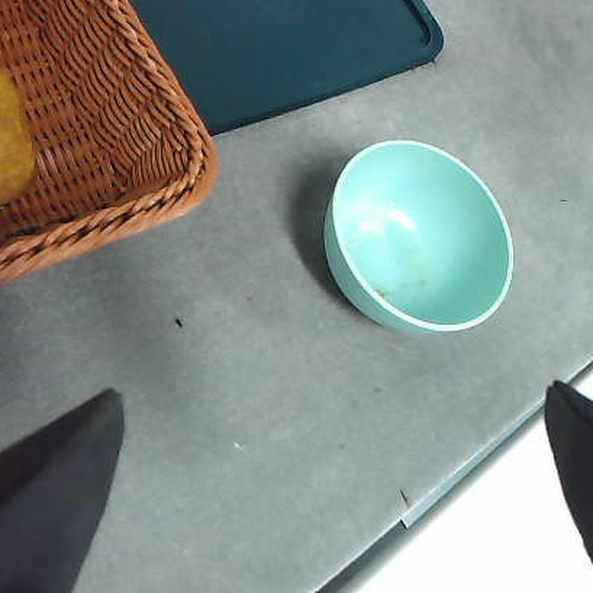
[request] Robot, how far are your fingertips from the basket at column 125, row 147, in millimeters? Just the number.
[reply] 276
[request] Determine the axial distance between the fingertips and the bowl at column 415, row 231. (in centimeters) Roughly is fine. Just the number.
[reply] 31
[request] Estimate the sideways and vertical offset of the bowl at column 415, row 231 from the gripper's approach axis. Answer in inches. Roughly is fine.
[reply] 2 right, 3 down
